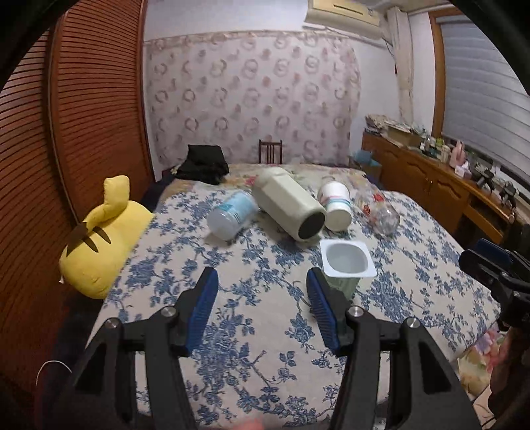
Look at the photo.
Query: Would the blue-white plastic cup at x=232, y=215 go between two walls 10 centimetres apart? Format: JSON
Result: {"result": true}
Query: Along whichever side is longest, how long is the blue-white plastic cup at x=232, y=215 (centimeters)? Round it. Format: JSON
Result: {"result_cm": 10}
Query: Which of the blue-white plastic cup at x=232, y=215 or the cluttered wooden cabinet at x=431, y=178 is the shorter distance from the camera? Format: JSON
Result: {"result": "blue-white plastic cup"}
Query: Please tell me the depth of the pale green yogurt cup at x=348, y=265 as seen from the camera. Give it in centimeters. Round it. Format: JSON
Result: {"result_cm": 23}
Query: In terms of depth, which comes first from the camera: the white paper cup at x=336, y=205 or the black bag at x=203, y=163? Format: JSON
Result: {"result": "white paper cup"}
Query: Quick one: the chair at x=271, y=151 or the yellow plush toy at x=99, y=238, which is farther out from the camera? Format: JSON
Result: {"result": "chair"}
